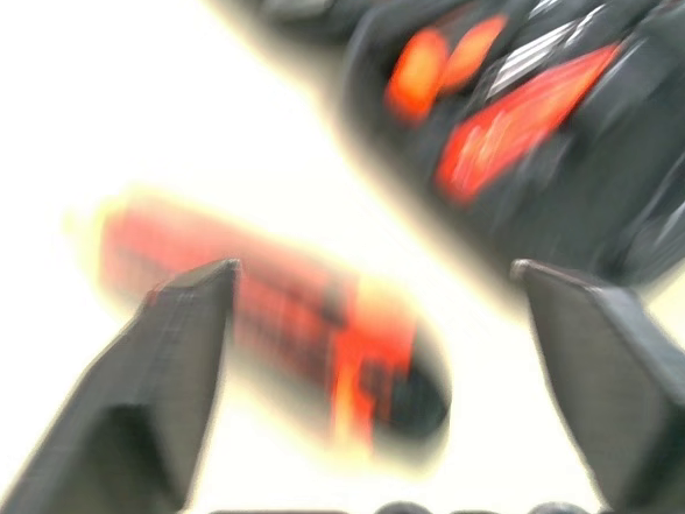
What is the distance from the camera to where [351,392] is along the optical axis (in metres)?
0.136

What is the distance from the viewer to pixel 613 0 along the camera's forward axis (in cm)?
22.0

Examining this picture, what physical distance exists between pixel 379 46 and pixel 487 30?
0.174 feet

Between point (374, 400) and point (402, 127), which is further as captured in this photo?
point (402, 127)

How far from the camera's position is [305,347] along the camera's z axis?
138mm

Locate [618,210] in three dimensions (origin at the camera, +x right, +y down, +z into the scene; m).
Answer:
(0.113, -0.019, 0.187)

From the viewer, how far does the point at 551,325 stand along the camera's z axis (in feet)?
0.292

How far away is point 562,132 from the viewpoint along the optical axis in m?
0.186

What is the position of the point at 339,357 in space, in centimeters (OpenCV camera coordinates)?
(-0.1, 3.0, 13.8)

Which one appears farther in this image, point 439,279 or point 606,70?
point 606,70

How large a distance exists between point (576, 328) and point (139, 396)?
0.071m

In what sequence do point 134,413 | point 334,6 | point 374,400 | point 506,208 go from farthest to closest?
point 334,6
point 506,208
point 374,400
point 134,413

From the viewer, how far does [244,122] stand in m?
0.191

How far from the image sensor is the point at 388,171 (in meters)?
0.180

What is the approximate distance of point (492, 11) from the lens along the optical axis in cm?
20.3

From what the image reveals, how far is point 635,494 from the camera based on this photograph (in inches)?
2.60

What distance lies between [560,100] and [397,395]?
139 mm

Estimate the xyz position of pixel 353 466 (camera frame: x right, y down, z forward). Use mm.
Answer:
(3, 65, 143)

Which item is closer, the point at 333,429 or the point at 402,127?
the point at 333,429

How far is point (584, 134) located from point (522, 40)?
0.051 m

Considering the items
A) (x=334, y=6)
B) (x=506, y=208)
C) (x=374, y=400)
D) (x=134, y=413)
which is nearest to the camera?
(x=134, y=413)

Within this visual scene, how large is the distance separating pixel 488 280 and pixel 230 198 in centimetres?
10.3
